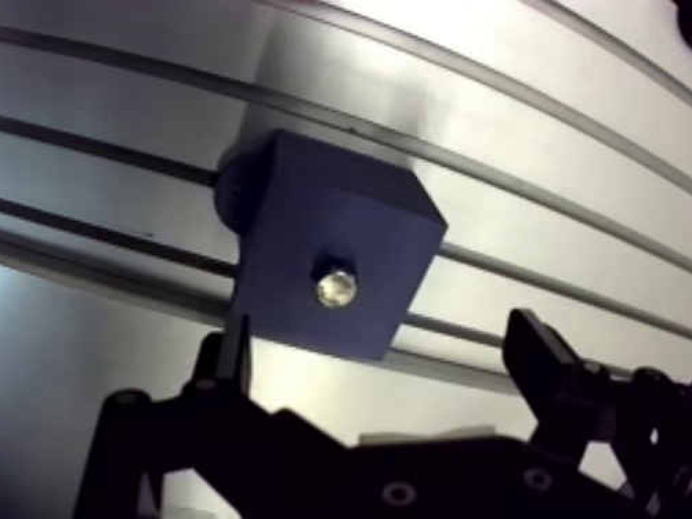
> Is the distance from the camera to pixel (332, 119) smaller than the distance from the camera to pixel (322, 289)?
no
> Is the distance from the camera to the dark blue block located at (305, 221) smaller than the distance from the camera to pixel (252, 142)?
yes
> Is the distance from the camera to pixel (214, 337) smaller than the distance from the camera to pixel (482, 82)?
yes
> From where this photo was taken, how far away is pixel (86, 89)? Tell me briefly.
That's 9.4 inches.
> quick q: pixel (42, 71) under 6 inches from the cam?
no
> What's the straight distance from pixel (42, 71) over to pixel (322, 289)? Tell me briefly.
approx 7.2 inches
